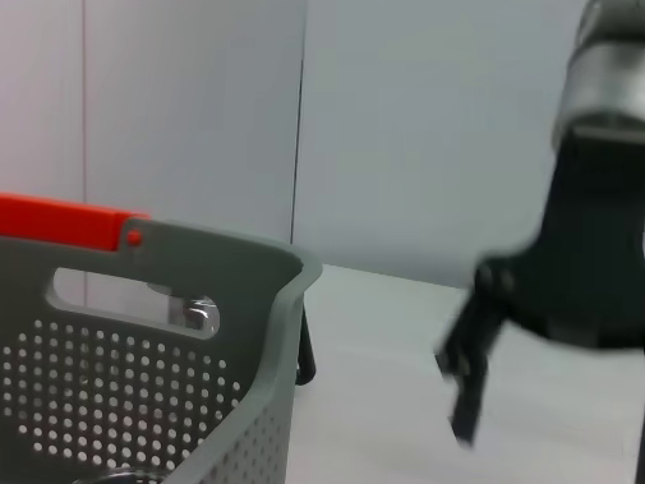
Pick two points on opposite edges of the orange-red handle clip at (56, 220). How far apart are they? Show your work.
Physical size ≈ 2.4 cm
Endpoints: (53, 243), (59, 201)
Size in the image = √((59 - 53)² + (243 - 201)²) = 42 px
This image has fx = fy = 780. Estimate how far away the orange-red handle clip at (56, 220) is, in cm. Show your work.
Distance = focal length · physical size / size in the image = 780 · 2.4 / 42 = 44.6 cm
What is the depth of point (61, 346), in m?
0.46
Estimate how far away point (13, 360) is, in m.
0.47
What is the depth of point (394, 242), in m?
0.97
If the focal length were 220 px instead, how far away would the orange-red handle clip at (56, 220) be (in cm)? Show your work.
Distance = focal length · physical size / size in the image = 220 · 2.4 / 42 = 12.6 cm
